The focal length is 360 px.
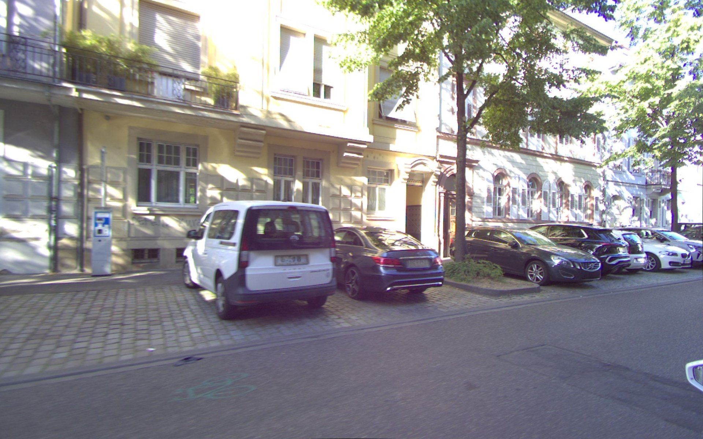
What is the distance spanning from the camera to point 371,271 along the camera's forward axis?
6651 millimetres

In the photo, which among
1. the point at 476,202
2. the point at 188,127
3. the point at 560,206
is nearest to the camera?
the point at 188,127

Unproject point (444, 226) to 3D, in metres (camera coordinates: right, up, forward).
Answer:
(4.11, -0.21, 16.42)

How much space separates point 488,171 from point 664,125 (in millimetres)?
7834

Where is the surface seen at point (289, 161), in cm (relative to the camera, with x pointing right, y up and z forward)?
(-233, 211, 1297)

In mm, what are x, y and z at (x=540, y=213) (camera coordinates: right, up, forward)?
(10122, 450, 19579)

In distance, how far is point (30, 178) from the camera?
354 inches

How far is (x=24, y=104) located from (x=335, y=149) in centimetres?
866

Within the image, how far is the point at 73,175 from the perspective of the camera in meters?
9.40

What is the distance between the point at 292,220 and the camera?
19.6ft

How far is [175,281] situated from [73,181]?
13.1 ft

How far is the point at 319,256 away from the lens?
5803 millimetres

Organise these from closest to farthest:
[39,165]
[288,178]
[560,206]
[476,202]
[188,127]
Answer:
[39,165] < [188,127] < [288,178] < [476,202] < [560,206]

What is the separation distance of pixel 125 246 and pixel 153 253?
82 cm

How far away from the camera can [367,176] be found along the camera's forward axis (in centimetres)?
1457

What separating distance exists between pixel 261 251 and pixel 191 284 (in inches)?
133

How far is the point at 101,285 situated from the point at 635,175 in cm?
3095

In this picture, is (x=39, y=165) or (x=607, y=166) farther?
(x=607, y=166)

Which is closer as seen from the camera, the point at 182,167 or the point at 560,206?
the point at 182,167

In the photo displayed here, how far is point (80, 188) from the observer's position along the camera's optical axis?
945 centimetres

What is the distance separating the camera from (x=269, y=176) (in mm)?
12040

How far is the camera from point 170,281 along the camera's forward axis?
852cm
